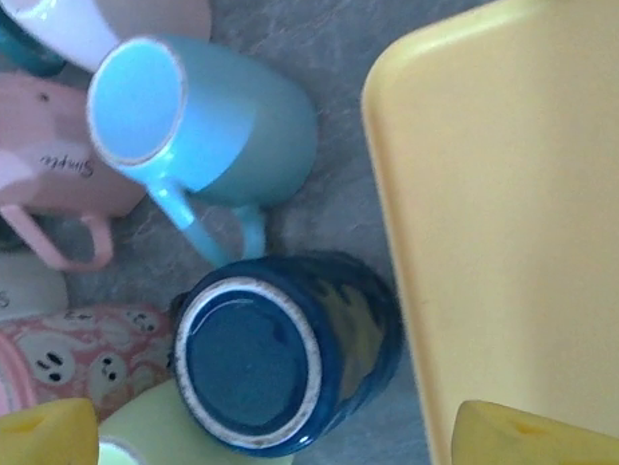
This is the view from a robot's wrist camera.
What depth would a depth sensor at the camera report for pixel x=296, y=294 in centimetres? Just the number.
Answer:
21.1
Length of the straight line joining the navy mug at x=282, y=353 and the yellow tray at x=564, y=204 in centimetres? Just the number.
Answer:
14.5
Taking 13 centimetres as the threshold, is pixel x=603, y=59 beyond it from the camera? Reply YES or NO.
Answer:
YES
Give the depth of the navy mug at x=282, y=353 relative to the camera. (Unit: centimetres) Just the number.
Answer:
21.1
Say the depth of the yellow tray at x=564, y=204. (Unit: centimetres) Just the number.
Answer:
24.4
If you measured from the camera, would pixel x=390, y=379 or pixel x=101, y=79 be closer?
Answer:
pixel x=101, y=79
